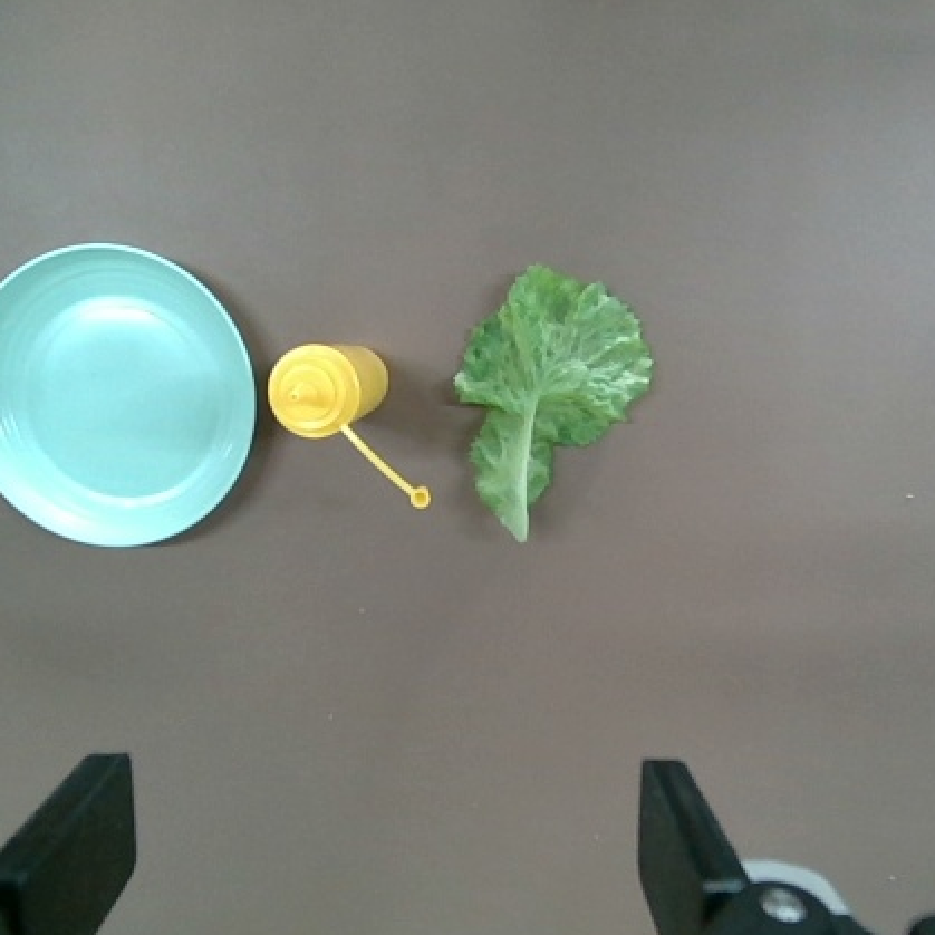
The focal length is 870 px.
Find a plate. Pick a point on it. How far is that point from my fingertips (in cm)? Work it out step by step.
Where the fingertips would meet: at (394, 779), depth ≈ 16.4 cm
Plate: at (105, 373), depth ≈ 58.2 cm
Forward = object depth − fingertip depth = 58.2 − 16.4 = 41.8 cm
Right of the fingertips ≈ -22.3 cm
Down from the fingertips ≈ -12.2 cm
Distance = √(forward² + right² + down²) = √(41.8² + (-22.3)² + (-12.2)²) = 48.9 cm
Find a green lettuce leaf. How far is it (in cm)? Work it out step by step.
Location: (558, 362)
Edge pixels: (474, 465), (611, 297)
Size in the image = √((611 − 474)² + (465 − 297)²) = 217 px
True size ≈ 14.0 cm
Distance from the camera = focal length × true size ÷ size in the image = 870 × 14.0 ÷ 217 = 56.1 cm
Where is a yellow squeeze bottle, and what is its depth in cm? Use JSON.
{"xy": [324, 384], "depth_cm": 43.2}
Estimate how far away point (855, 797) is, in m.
0.610
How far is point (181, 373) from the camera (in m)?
0.580
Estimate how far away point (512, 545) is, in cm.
59.4
